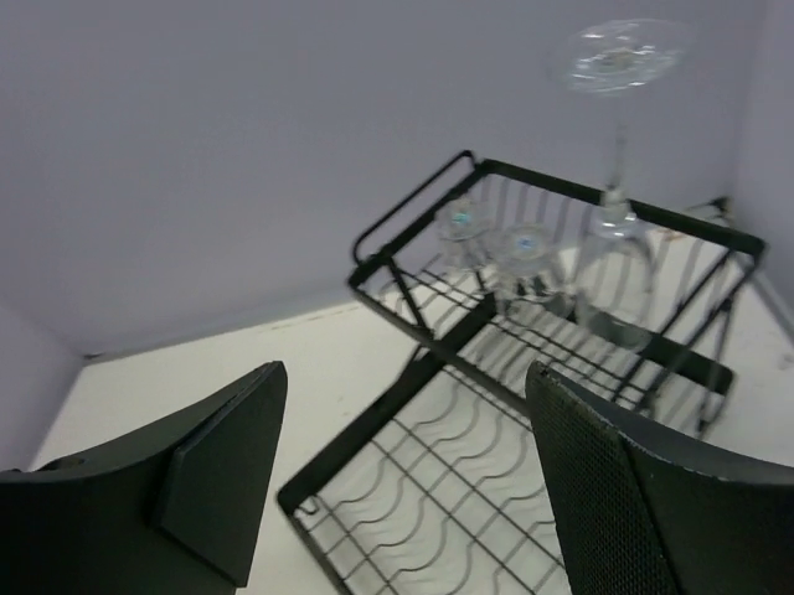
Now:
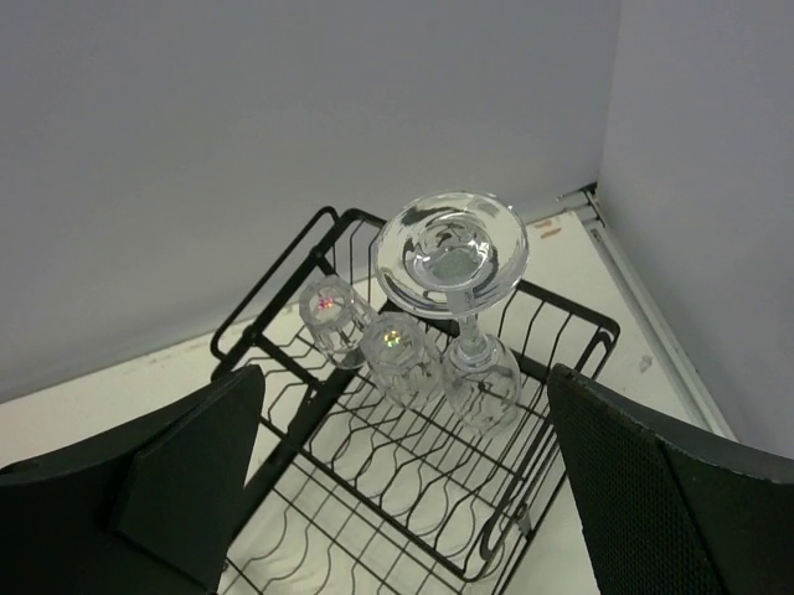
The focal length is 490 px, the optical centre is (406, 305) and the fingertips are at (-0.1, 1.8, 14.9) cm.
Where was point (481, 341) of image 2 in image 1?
[624, 208]
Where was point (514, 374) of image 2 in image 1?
[650, 253]
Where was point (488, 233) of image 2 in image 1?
[654, 39]
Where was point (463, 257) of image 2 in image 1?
[626, 60]
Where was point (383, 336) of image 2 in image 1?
[515, 238]
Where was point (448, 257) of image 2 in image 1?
[612, 59]
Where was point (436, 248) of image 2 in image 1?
[602, 53]
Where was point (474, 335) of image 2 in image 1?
[618, 201]
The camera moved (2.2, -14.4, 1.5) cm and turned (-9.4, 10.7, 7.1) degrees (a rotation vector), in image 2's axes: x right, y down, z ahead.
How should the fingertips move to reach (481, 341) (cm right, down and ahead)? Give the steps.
Match in image 1: (624, 208)
Lens distortion: small
Corrected for the turn = (624, 208) rotated by (9.4, -10.7, -7.1) degrees = (512, 109)
Disparity in y = 109 - 341 = -232 px
Pixels from centre = 109 - 305 = -196 px
Depth = (focal length * move down - pixels from centre * move ahead) / disparity = (490 * (-14.4) - (-196) * 1.5) / (-232) = (-7056 - (-294)) / (-232) = -6762 / (-232) = 29.1 cm
Right of the camera = (x - centre x) * depth / focal length = (481 - 406) * 29.1 / 490 = 4.5 cm
Down from the camera = (y - centre y) * depth / focal length = (341 - 305) * 29.1 / 490 = 2.1 cm
From the fingertips = (right, down, depth) - fingertips = (4.5, 2.1, 29.1) - (-0.1, 1.8, 14.9) = (4.6, 0.3, 14.2) cm
Between the fingers? no
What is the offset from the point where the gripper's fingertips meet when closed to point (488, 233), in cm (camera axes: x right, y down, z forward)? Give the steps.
Match in image 1: (654, 39)
Lens distortion: small
Corrected for the turn = (654, 39) rotated by (9.4, -10.7, -7.1) degrees = (529, -77)
Disparity in y = -77 - 233 = -310 px
Pixels from centre = -77 - 305 = -382 px
Depth = (focal length * move down - pixels from centre * move ahead) / disparity = (490 * (-14.4) - (-382) * 1.5) / (-310) = (-7056 - (-573)) / (-310) = -6483 / (-310) = 20.9 cm
Right of the camera = (x - centre x) * depth / focal length = (488 - 406) * 20.9 / 490 = 3.5 cm
Down from the camera = (y - centre y) * depth / focal length = (233 - 305) * 20.9 / 490 = -3.1 cm
From the fingertips = (right, down, depth) - fingertips = (3.5, -3.1, 20.9) - (-0.1, 1.8, 14.9) = (3.6, -4.9, 6.0) cm
Between the fingers? no
